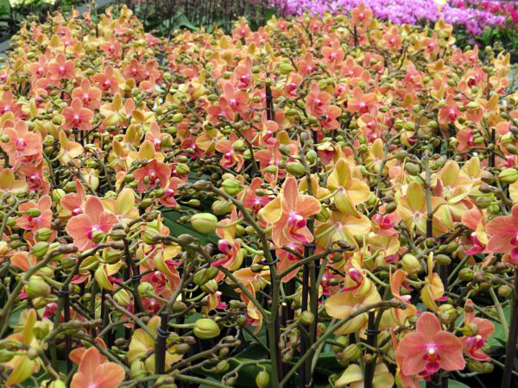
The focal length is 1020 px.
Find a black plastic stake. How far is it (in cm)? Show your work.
Pixel: (66, 319)
Edge pixels: (64, 284), (69, 372)
Size in pixels = sqrt((69 - 64)^2 + (372 - 284)^2) = 88 px
Physical size ≈ 9.7 cm
Distance = focal length * physical size / size in pixels = 1020 * 9.7 / 88 = 112.4 cm
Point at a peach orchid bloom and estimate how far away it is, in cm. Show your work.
Pixel: (290, 215)
Edge pixels: (287, 245), (294, 178)
Size in pixels = sqrt((294 - 287)^2 + (245 - 178)^2) = 67 px
Physical size ≈ 7.4 cm
Distance = focal length * physical size / size in pixels = 1020 * 7.4 / 67 = 112.7 cm
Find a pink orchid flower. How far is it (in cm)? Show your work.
Pixel: (430, 348)
Edge pixels: (397, 348), (462, 349)
Size in pixels = sqrt((462 - 397)^2 + (349 - 348)^2) = 65 px
Physical size ≈ 7.0 cm
Distance = focal length * physical size / size in pixels = 1020 * 7.0 / 65 = 109.8 cm
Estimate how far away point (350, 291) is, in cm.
116.0
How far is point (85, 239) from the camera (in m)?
1.239
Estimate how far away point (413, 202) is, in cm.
126.5
